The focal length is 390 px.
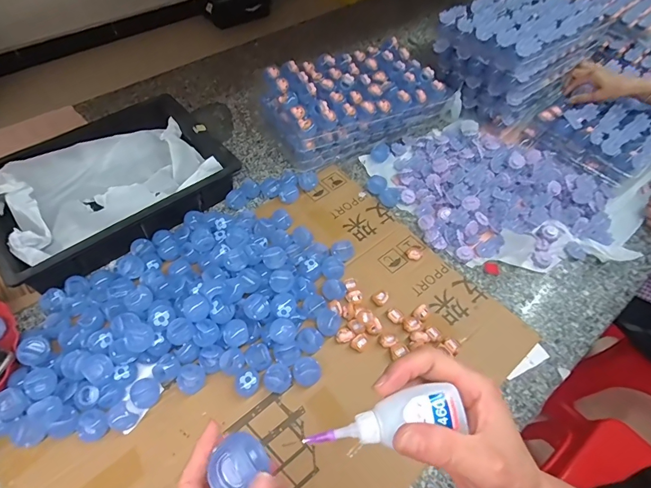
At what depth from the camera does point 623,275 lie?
0.787m

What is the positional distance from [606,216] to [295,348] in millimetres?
698

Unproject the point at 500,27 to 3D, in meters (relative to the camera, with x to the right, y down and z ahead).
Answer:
(0.390, -0.486, 0.903)

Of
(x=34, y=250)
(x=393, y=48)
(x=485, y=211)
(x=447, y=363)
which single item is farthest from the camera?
(x=393, y=48)

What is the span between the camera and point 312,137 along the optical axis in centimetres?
81.1

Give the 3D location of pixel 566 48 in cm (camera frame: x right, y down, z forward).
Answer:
(56.0, -45.8, 95.6)

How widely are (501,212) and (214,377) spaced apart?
0.641m

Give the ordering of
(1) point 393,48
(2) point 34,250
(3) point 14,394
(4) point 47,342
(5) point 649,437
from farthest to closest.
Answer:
(5) point 649,437 > (1) point 393,48 > (2) point 34,250 > (4) point 47,342 > (3) point 14,394

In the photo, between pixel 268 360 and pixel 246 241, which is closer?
pixel 268 360

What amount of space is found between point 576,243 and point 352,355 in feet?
1.697

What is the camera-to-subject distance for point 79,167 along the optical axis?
0.773 m

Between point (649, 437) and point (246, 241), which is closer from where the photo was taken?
point (246, 241)

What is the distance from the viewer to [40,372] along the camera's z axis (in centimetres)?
53.8

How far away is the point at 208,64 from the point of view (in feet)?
3.700

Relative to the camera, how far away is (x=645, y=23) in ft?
3.499

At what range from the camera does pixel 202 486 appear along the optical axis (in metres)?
0.258

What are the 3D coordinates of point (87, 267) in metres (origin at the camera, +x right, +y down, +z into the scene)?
(-0.433, 0.042, 0.667)

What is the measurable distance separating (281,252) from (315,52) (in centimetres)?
80.5

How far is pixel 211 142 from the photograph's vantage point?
0.786 metres

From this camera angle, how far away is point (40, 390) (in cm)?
52.5

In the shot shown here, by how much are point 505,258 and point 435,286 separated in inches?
6.24

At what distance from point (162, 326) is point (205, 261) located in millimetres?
162

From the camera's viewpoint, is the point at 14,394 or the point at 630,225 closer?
the point at 14,394
